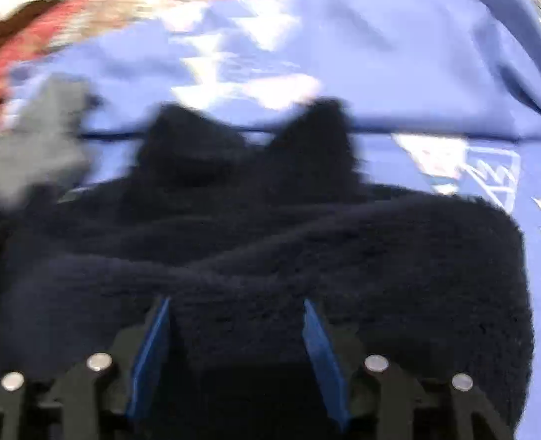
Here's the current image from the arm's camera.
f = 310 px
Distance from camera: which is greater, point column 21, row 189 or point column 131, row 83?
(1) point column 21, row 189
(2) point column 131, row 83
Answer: 2
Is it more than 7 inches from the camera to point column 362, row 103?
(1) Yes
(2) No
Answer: 1
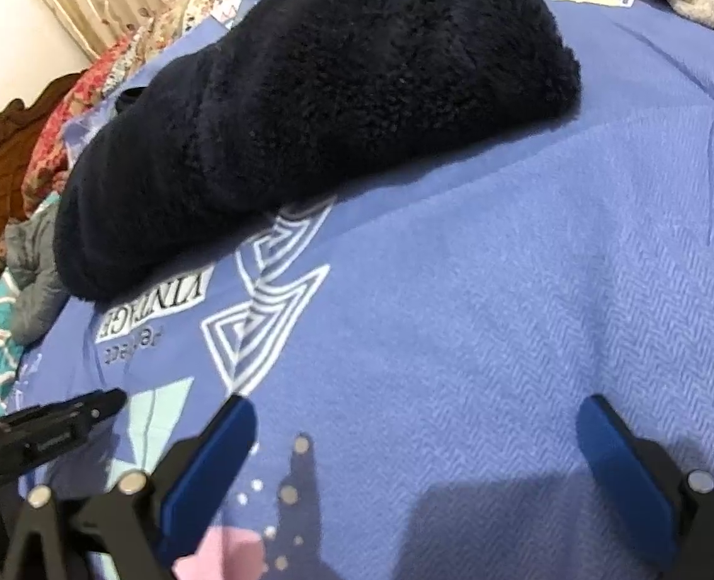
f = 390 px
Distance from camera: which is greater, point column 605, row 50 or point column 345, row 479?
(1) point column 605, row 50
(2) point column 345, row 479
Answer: 1
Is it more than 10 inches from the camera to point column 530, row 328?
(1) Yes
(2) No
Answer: 2
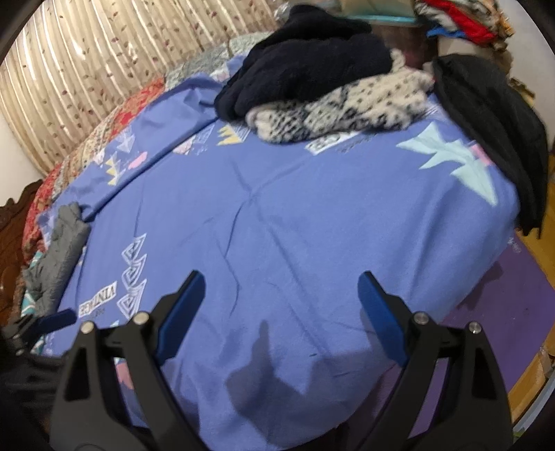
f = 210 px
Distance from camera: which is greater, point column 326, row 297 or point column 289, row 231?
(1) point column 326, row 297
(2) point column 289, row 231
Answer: 2
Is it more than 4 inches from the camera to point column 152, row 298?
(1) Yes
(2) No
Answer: 1
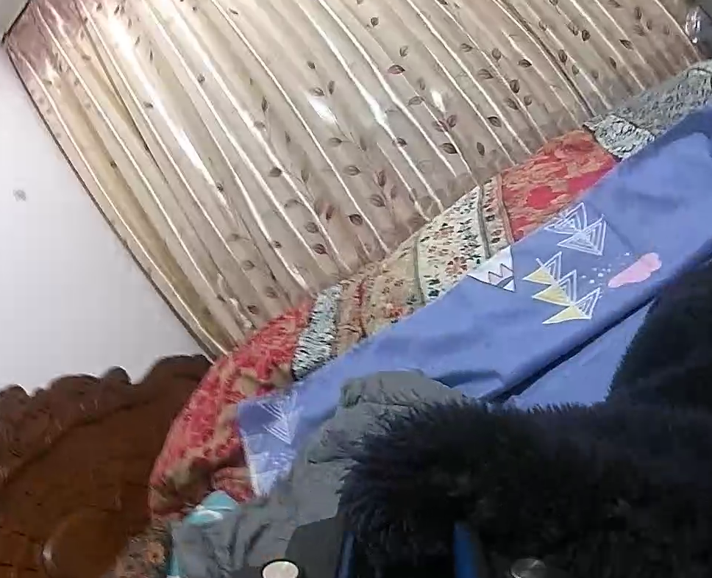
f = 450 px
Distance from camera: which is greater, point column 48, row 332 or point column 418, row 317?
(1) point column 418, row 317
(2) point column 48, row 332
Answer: 2
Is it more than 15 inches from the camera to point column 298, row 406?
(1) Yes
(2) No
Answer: 1
